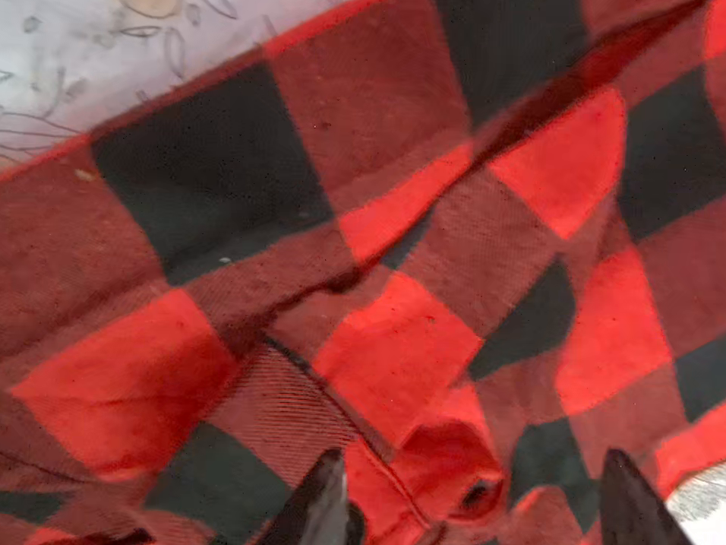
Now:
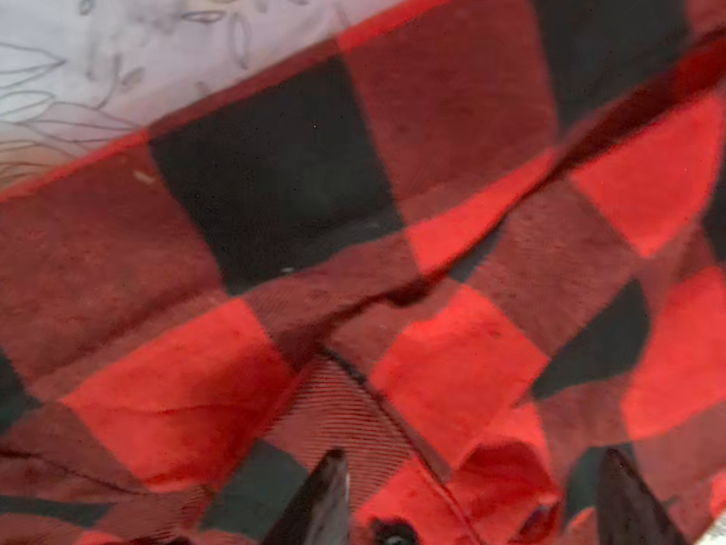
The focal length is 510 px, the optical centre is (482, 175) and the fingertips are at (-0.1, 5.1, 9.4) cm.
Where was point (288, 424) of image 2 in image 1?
[233, 409]
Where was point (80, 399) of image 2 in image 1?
[29, 389]
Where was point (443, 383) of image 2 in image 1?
[383, 367]
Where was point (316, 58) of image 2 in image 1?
[243, 65]
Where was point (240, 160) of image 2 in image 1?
[175, 159]
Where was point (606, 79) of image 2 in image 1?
[512, 77]
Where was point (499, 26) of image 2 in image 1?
[410, 32]
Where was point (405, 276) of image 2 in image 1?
[341, 265]
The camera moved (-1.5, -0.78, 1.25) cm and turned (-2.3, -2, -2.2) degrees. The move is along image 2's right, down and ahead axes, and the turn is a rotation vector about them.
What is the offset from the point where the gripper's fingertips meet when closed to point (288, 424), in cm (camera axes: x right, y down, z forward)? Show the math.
Same point in image 1: (233, 409)
Lens distortion: small
With the camera's turn undone = (233, 409) rotated by (2.3, 2, 2.2) degrees = (251, 372)
Parallax in y = 372 - 424 = -52 px
Pixels from centre = 372 - 175 = 197 px
Depth = (focal length * move down - pixels from centre * move ahead) / parallax = (510 * (-0.78) - 197 * 1.25) / (-52) = (-397.8 - 246.25) / (-52) = -644.05 / (-52) = 12.4 cm
Right of the camera ≈ -4.7 cm
Down from the camera ≈ 5.6 cm
From the fingertips = (right, down, depth) - fingertips = (-4.7, 5.6, 12.4) - (-0.1, 5.1, 9.4) = (-4.6, 0.5, 3.0) cm
Is that point where the fingertips would close? no
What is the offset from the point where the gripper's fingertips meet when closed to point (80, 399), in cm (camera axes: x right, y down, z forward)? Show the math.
Same point in image 1: (29, 389)
Lens distortion: small
With the camera's turn undone = (29, 389) rotated by (2.3, 2, 2.2) degrees = (59, 343)
Parallax in y = 343 - 399 = -56 px
Pixels from centre = 343 - 175 = 168 px
Depth = (focal length * move down - pixels from centre * move ahead) / parallax = (510 * (-0.78) - 168 * 1.25) / (-56) = (-397.8 - 210) / (-56) = -607.8 / (-56) = 10.9 cm
Right of the camera ≈ -8.6 cm
Down from the camera ≈ 4.5 cm
From the fingertips = (right, down, depth) - fingertips = (-8.6, 4.5, 10.9) - (-0.1, 5.1, 9.4) = (-8.5, -0.6, 1.5) cm
Is that point where the fingertips would close? no
